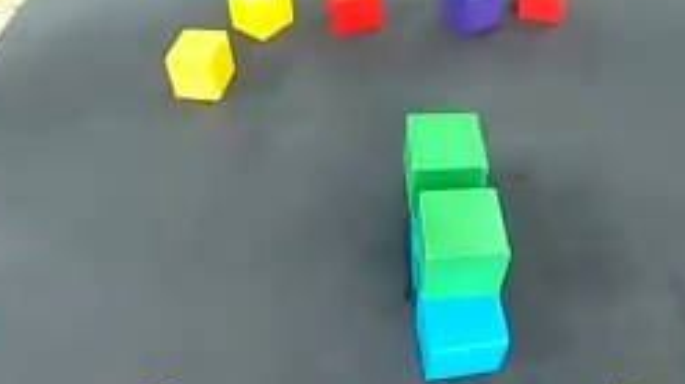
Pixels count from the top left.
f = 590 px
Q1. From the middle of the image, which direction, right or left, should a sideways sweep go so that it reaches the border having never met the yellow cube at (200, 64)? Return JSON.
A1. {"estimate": "right"}

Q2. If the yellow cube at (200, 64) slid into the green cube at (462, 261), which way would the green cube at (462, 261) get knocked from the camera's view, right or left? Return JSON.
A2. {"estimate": "right"}

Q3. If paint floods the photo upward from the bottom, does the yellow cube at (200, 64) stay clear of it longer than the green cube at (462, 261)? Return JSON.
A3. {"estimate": "yes"}

